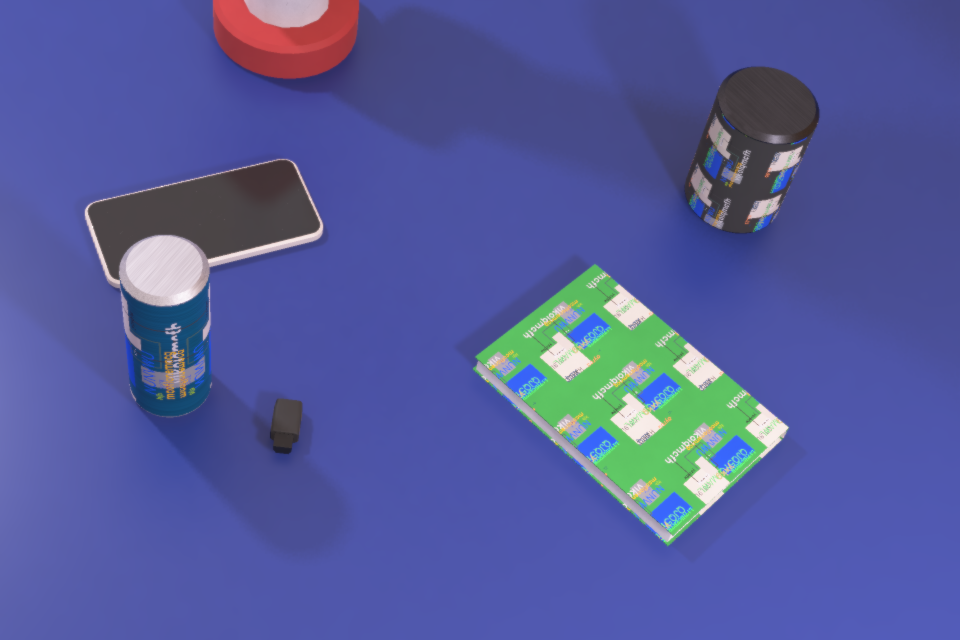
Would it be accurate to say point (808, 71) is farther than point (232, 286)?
Yes

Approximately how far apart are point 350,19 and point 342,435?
1.161 feet

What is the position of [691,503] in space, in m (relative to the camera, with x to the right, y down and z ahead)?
(0.138, 0.120, 1.032)

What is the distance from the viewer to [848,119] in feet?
4.184

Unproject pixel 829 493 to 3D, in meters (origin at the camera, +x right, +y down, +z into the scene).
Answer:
(0.236, 0.117, 1.069)

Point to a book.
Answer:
(630, 402)

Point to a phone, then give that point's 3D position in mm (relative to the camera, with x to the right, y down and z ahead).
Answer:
(210, 215), at (-192, -74, 1126)

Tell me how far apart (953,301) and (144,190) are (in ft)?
1.972

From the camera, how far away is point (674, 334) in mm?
1109

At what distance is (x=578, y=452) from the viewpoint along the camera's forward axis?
1.050m

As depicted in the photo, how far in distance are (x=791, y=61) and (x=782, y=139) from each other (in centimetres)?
22.5

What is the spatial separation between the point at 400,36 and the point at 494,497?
419 millimetres

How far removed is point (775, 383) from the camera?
1.116 metres

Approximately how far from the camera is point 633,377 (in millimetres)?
1084

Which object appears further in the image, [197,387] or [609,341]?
[609,341]

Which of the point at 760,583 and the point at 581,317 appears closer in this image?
the point at 760,583

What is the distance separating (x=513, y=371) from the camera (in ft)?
3.523

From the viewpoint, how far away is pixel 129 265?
93.9cm

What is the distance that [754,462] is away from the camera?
42.30 inches
